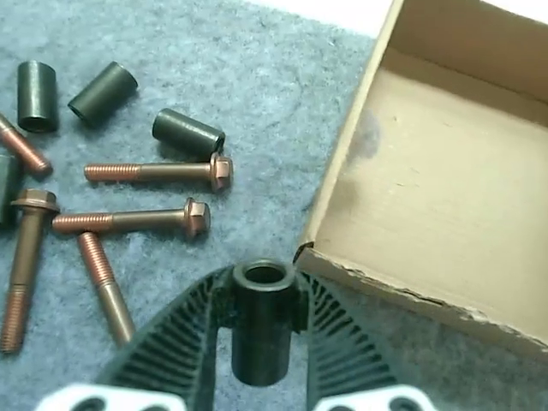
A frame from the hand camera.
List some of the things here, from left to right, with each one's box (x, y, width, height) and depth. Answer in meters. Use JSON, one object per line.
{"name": "copper flange bolt", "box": [0, 189, 59, 165], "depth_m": 0.179}
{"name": "copper flange bolt", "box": [0, 114, 53, 63], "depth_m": 0.195}
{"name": "copper flange bolt", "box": [52, 198, 159, 40], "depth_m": 0.183}
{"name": "copper flange bolt", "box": [78, 232, 57, 114], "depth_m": 0.171}
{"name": "copper flange bolt", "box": [84, 153, 150, 39], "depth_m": 0.191}
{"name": "cardboard box", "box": [295, 0, 253, 357], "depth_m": 0.207}

